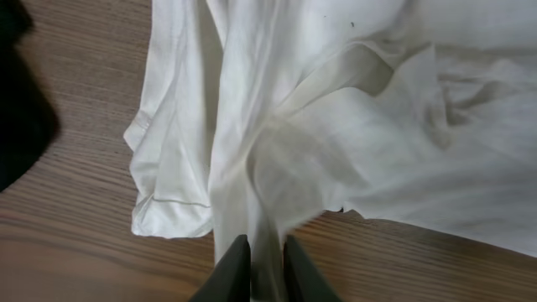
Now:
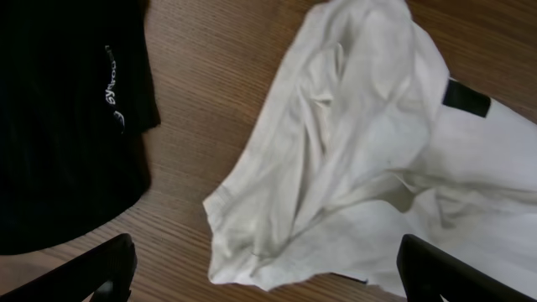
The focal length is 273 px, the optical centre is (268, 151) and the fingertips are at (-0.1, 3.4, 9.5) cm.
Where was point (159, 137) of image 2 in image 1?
[43, 49]
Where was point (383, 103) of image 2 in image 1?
out of view
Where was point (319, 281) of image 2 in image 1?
[315, 223]
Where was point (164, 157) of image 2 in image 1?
[64, 79]
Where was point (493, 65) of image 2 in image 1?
out of view
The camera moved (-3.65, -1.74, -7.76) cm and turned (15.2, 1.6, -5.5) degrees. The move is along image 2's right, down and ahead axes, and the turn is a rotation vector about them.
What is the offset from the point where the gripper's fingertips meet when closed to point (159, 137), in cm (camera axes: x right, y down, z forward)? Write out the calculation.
In image 1: (43, 49)
Lens distortion: small
Without the rotation = (43, 49) rotated by (-15.2, -1.6, 5.5) degrees = (53, 104)
Disparity in x = 53 - 159 = -106 px
Pixels from centre = 53 - 268 = -215 px
Depth = (focal length × move right - pixels from centre × move ahead) / disparity = (273 × (-3.65) - (-215) × (-7.76)) / (-106) = (-996.45 - 1668.4) / (-106) = -2664.85 / (-106) = 25.1 cm
Right of the camera = (x - centre x) × depth / focal length = (159 - 268) × 25.1 / 273 = -10.0 cm
Down from the camera = (y - centre y) × depth / focal length = (137 - 151) × 25.1 / 273 = -1.3 cm
Offset = (right, down, depth) - fingertips = (-10.0, -1.3, 25.1) - (-0.1, 3.4, 9.5) = (-9.9, -4.7, 15.6) cm
Is that point where the fingertips would close? no
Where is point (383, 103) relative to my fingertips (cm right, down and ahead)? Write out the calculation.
In image 1: out of view, so can't triangulate
Depth by eye ≈ 22.1 cm
Right of the camera = (x - centre x) × depth / focal length = (383 - 268) × 22.1 / 273 = 9.3 cm
Down from the camera = (y - centre y) × depth / focal length = (103 - 151) × 22.1 / 273 = -3.9 cm
Offset = (right, down, depth) - fingertips = (9.3, -3.9, 22.1) - (-0.1, 3.4, 9.5) = (9.4, -7.3, 12.6) cm
Is that point where the fingertips would close? no
